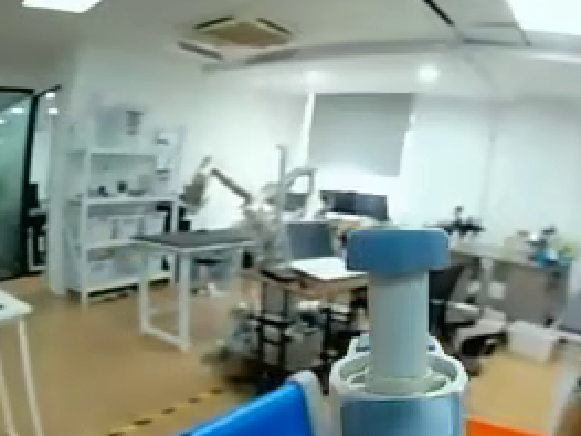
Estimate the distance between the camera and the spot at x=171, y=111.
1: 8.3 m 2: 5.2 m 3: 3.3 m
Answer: 2
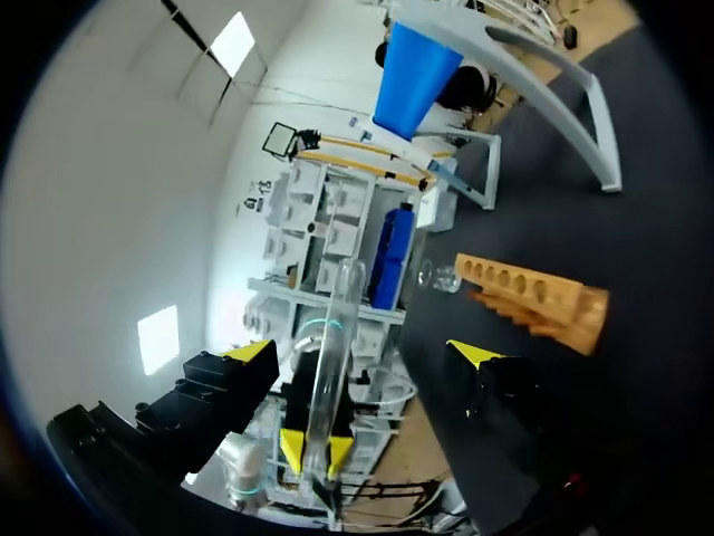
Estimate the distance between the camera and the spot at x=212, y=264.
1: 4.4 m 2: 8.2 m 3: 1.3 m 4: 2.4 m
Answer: 4
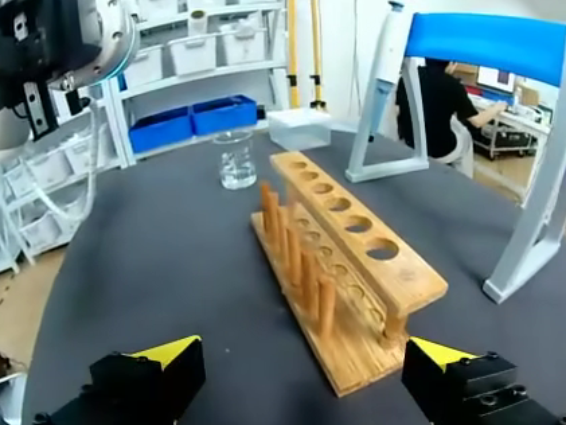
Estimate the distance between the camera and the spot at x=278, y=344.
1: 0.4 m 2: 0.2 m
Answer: 2
